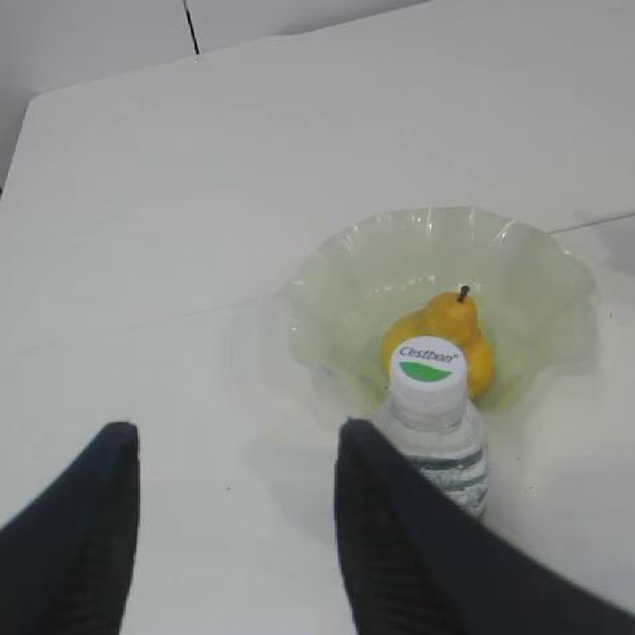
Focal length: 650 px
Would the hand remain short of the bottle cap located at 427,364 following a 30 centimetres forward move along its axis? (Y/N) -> N.
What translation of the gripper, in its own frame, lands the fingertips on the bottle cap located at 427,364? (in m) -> It's 0.085 metres right, 0.057 metres down and 0.154 metres forward.
